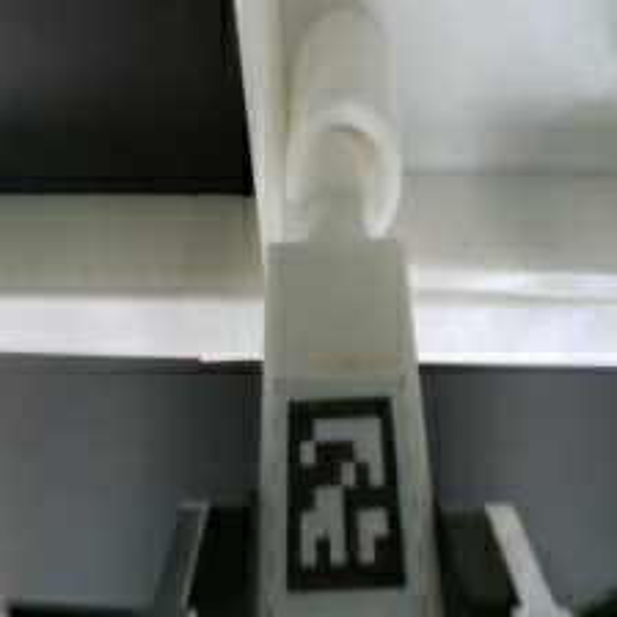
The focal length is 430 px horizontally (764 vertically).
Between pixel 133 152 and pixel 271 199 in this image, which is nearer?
pixel 271 199

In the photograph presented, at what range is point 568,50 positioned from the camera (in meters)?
0.134

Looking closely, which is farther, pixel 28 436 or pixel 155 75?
pixel 28 436

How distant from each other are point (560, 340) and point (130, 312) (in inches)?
5.91

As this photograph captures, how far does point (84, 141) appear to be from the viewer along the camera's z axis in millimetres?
165

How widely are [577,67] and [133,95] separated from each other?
146mm

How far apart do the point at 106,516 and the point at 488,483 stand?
0.272 meters

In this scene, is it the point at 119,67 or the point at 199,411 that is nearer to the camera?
the point at 119,67

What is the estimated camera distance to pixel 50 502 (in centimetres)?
32.5

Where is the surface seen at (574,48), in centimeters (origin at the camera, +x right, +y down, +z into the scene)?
(8.0, -4.4, 13.3)

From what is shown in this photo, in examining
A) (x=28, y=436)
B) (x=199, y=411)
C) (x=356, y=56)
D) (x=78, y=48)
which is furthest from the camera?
(x=28, y=436)

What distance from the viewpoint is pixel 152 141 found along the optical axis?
0.162 metres

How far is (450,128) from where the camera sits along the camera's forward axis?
0.493 ft

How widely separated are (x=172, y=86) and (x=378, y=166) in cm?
7.6

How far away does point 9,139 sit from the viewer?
167 millimetres

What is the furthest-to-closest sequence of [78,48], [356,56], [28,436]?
[28,436] > [78,48] > [356,56]

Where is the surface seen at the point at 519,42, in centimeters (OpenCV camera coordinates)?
(6.3, -4.5, 13.4)

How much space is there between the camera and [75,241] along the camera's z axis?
0.161 m

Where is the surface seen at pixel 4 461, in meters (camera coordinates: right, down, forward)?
(-0.212, 0.061, 0.298)

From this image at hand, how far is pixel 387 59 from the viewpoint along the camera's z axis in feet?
0.439

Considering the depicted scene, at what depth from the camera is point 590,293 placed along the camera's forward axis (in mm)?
141

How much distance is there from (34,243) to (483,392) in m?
0.201

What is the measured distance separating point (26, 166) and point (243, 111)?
0.092m
